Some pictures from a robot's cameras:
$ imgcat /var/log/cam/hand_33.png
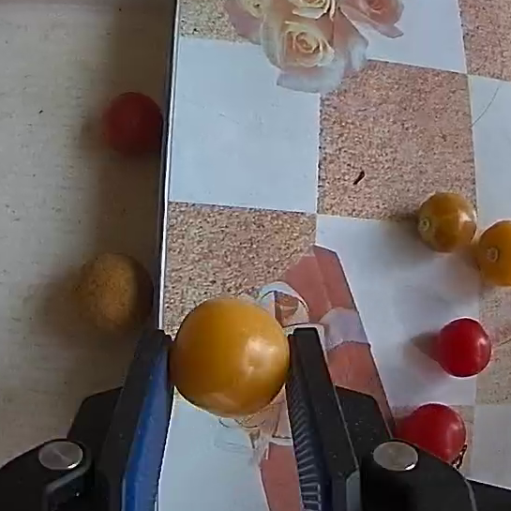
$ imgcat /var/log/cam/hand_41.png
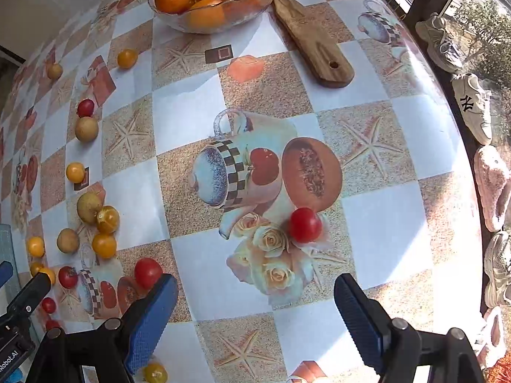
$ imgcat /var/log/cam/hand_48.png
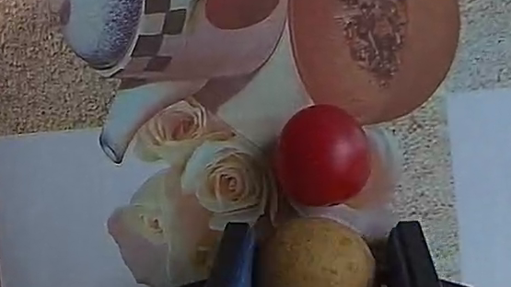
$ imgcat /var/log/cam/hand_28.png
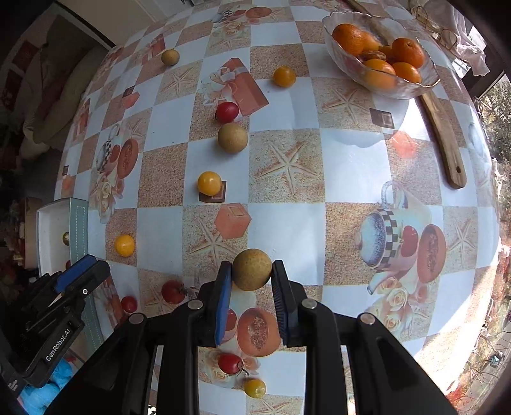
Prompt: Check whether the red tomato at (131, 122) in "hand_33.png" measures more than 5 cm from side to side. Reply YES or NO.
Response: NO.

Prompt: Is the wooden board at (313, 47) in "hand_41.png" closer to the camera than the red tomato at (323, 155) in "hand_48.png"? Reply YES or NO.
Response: NO.

